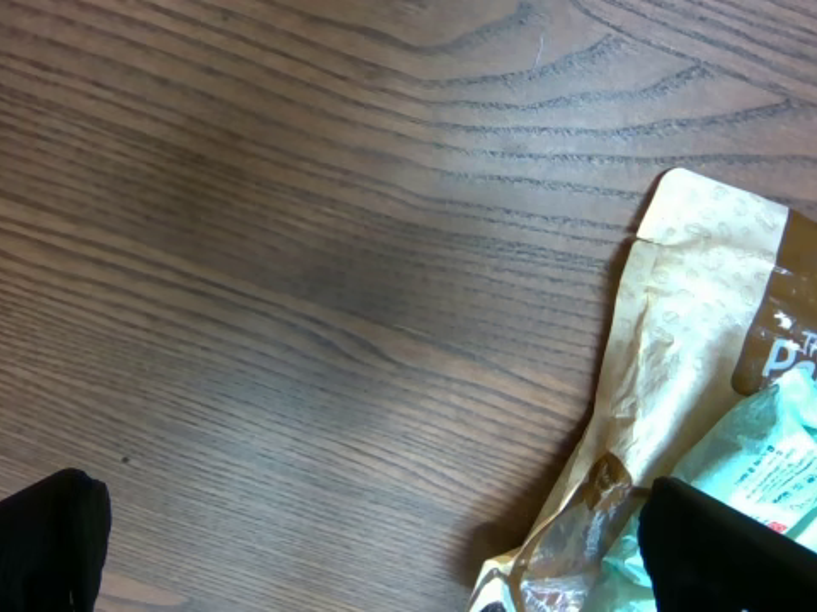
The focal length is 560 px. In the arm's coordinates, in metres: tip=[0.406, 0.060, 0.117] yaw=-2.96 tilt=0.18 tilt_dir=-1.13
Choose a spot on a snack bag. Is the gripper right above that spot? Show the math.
Snack bag: pixel (759, 296)
Spot straight below the gripper: (379, 306)
Error right in the picture ≈ 0.130 m
Error up in the picture ≈ 0.013 m
Picture right, in the arm's axes = (cos(yaw), sin(yaw)) = (cos(-2.96), sin(-2.96)) = (-0.984, -0.181)
Picture up, in the arm's axes = (-sin(yaw), cos(yaw)) = (0.181, -0.984)
Move = error right · picture right + error up · picture up = 0.130 · (-0.984, -0.181) + 0.013 · (0.181, -0.984) = (-0.126, -0.036) m
New position = tip + move = (0.406, 0.060) + (-0.126, -0.036) = (0.280, 0.024) m
Distance to move = √((-0.126)² + (-0.036)²) = 0.131 m
Lined up (within 0.02 m)? 0.131 ≥ 0.02, so no
